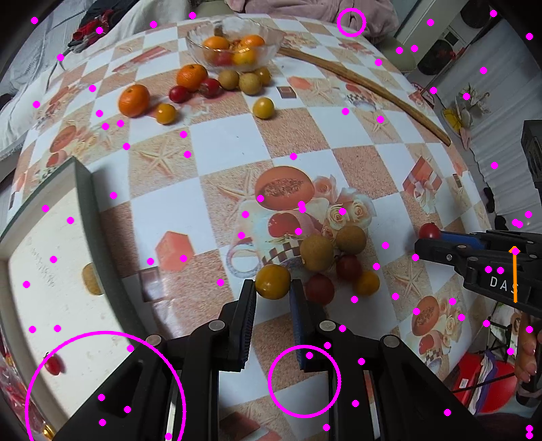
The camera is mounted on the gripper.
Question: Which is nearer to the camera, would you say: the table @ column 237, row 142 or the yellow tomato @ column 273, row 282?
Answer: The yellow tomato.

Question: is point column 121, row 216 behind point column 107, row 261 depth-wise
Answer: Yes.

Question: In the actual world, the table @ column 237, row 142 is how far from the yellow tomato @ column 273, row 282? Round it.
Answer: 14 centimetres.

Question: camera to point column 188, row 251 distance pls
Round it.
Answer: 15 centimetres.

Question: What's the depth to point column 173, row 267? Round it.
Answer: 15 centimetres.

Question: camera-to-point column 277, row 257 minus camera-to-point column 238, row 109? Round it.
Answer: -3 centimetres.

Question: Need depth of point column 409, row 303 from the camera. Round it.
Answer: 17 centimetres.

